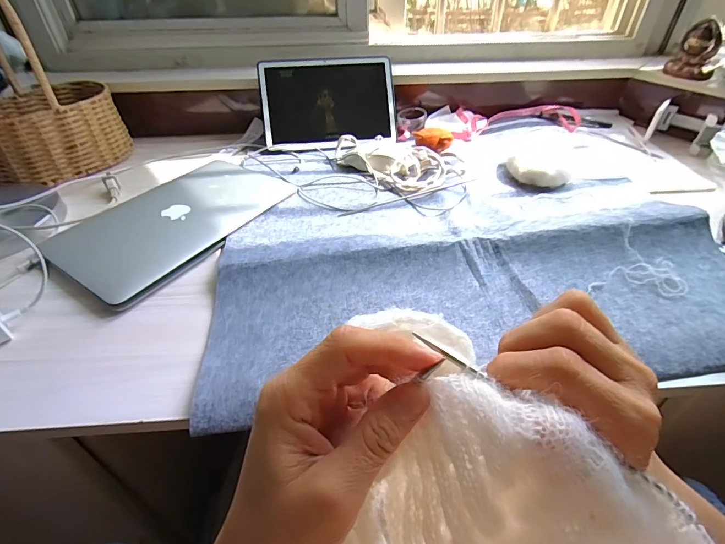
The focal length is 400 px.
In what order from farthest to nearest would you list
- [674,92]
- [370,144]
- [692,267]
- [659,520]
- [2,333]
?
[674,92] → [370,144] → [692,267] → [2,333] → [659,520]

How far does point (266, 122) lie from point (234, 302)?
41.4 cm

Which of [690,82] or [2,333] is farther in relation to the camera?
[690,82]

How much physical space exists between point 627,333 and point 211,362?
15.98 inches

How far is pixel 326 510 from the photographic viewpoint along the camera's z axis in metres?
0.15

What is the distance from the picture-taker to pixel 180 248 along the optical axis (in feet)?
1.67

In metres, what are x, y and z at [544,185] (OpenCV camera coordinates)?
(0.278, -0.133, 0.610)

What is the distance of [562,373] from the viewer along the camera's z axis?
158 millimetres

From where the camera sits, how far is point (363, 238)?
0.50 m

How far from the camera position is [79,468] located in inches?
17.17

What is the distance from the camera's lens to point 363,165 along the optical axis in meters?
0.64

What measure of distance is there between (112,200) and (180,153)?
0.600 ft

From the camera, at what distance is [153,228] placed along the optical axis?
527mm

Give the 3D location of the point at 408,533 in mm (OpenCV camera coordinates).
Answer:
(23, 129, 196)

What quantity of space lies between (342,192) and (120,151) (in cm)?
43.1

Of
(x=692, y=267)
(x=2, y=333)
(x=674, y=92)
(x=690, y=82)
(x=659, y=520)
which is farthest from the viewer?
(x=674, y=92)

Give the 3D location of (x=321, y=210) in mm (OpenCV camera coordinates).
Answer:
(-60, -90, 581)

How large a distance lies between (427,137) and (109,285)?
0.52m

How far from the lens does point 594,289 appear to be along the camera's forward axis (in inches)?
17.55

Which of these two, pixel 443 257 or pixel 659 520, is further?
pixel 443 257

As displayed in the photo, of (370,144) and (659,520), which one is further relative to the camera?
(370,144)

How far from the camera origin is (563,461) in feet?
0.48

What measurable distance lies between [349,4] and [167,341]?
0.69m
